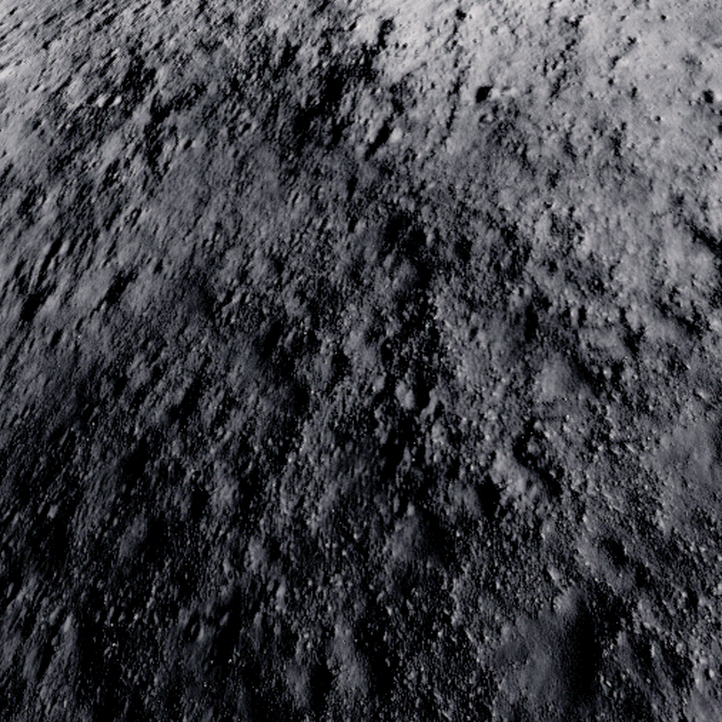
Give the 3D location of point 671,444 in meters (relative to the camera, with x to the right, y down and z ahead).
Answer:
(5.25, 1.41, 7.93)

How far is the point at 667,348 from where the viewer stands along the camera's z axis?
874 centimetres

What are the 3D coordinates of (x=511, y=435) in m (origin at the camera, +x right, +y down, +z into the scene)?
(2.79, 1.39, 8.62)

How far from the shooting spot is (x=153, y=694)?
8.21 meters

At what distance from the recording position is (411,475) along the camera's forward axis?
8681 millimetres

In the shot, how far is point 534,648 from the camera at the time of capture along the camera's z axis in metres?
7.03

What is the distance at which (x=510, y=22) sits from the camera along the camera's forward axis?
628 inches

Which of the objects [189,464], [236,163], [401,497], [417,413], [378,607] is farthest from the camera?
[236,163]

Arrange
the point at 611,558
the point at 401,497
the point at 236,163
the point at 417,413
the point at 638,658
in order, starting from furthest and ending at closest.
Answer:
1. the point at 236,163
2. the point at 417,413
3. the point at 401,497
4. the point at 611,558
5. the point at 638,658

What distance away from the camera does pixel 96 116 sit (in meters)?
17.9

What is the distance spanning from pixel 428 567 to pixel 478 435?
8.22 ft

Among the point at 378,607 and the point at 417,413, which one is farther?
the point at 417,413

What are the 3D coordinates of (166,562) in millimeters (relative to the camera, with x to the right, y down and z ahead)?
(-3945, 4065, 9204)

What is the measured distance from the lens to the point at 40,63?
21349mm

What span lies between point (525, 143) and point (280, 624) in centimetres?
1279

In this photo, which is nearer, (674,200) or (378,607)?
(378,607)

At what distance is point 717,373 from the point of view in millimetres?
8320

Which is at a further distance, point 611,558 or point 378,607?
point 378,607

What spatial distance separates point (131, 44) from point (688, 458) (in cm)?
2621

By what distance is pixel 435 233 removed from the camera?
11.4 metres

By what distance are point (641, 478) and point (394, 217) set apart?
26.4 feet

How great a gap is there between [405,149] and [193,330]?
794 centimetres

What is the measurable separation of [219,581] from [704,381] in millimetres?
9632
